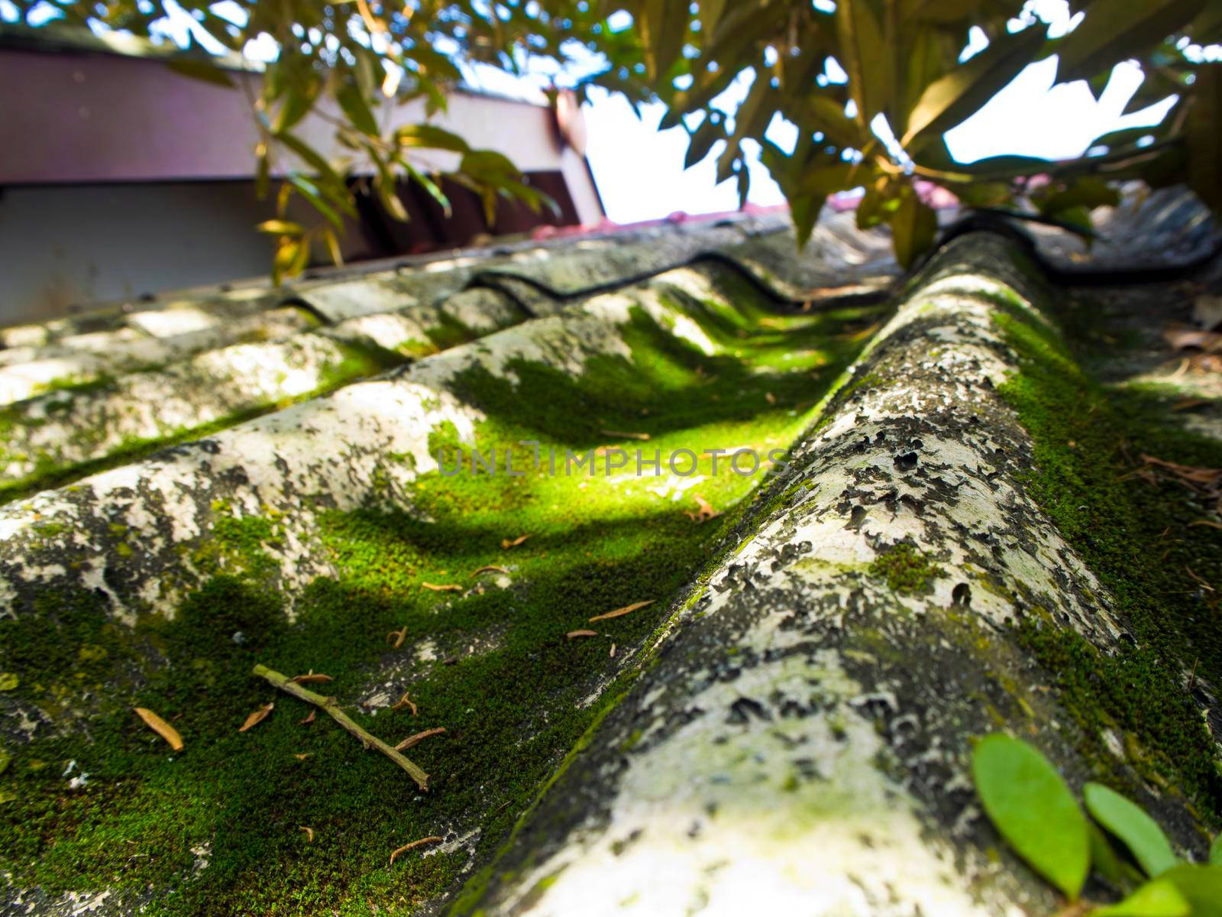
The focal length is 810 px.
1. Could you tell me the width of the green leaf at (1032, 810), in inches?
0.7 inches
